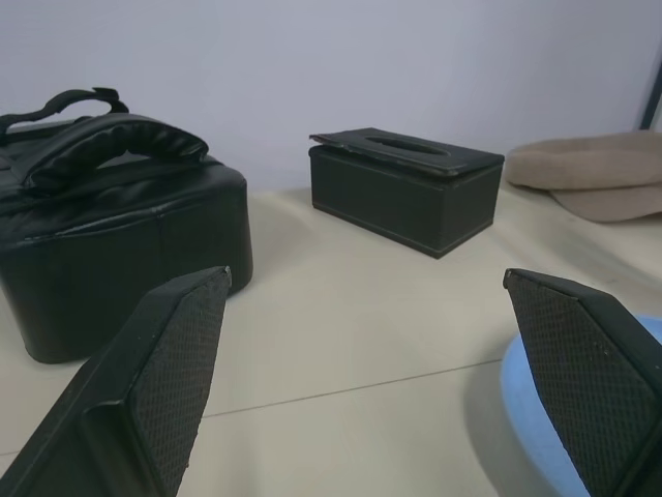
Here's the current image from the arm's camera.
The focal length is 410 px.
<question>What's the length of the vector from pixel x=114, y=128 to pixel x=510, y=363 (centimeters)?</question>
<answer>31.8</answer>
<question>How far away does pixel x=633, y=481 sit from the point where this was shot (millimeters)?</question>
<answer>60</answer>
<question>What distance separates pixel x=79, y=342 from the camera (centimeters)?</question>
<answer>29.0</answer>
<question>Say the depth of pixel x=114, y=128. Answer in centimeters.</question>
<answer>29.9</answer>
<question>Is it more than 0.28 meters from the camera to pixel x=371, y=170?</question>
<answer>yes</answer>
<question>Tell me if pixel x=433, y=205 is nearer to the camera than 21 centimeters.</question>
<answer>no</answer>
